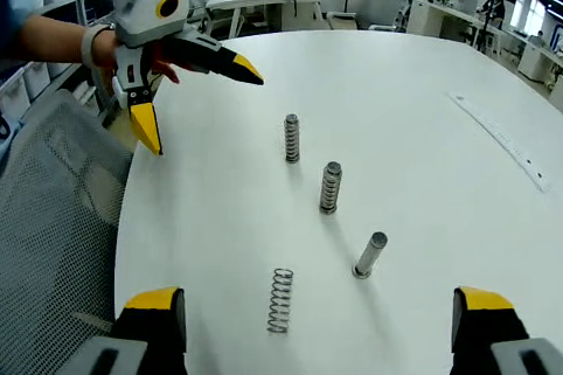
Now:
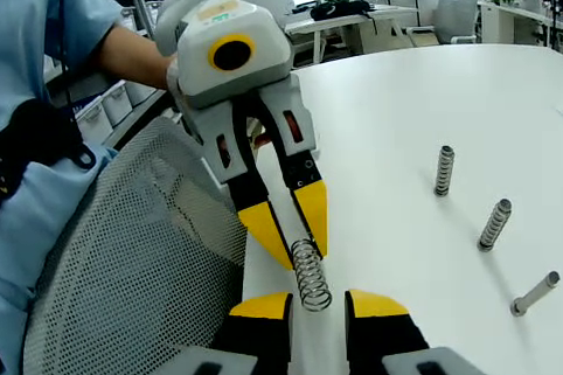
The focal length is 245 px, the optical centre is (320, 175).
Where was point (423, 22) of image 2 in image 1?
[348, 9]
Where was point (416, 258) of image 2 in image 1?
[257, 217]
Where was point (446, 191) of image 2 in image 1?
[297, 157]
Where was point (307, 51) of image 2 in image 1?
[224, 28]
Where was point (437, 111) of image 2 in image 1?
[313, 88]
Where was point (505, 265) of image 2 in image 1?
[348, 230]
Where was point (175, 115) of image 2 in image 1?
[89, 89]
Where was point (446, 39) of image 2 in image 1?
[366, 26]
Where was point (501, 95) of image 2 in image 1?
[389, 77]
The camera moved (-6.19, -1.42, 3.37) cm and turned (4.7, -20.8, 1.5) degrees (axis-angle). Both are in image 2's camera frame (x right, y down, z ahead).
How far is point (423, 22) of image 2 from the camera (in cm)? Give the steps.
In image 1: (348, 9)
Lens distortion: too large to triangulate
Depth ~ 377.8 cm
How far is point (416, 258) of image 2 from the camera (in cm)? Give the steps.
In image 1: (257, 217)
Lens distortion: too large to triangulate
Depth ~ 20.1 cm
